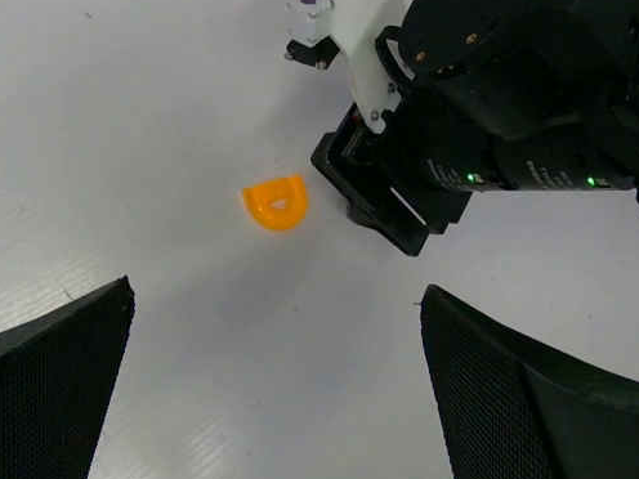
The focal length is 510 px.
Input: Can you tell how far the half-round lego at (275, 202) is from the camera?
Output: 39 cm.
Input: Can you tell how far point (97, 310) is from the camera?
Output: 12 cm.
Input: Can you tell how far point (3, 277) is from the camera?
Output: 33 cm.
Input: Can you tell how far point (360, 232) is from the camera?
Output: 42 cm.
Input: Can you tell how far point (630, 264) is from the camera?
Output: 51 cm.
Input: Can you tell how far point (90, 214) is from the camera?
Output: 35 cm.
